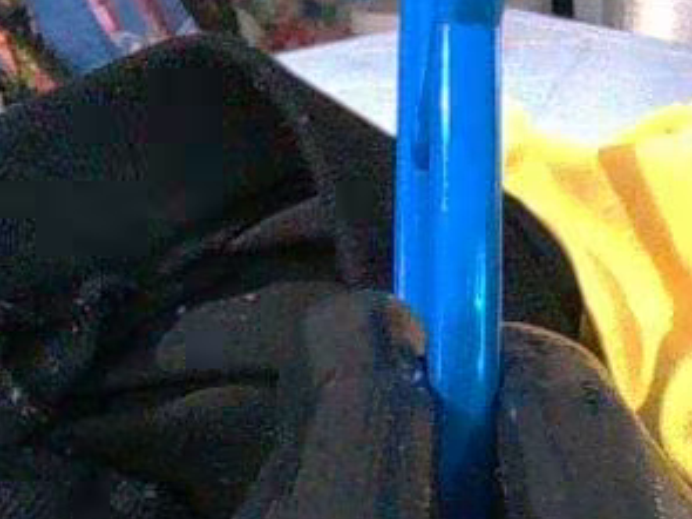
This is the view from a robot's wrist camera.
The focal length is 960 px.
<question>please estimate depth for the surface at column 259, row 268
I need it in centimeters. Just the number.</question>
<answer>23.2</answer>
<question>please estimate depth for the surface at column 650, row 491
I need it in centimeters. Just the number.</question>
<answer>6.6</answer>
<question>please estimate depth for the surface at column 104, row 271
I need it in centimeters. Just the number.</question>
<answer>22.4</answer>
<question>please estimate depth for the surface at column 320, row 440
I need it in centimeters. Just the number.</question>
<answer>7.1</answer>
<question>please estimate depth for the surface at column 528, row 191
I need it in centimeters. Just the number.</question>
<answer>22.1</answer>
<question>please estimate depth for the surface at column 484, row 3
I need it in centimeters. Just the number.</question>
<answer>8.8</answer>
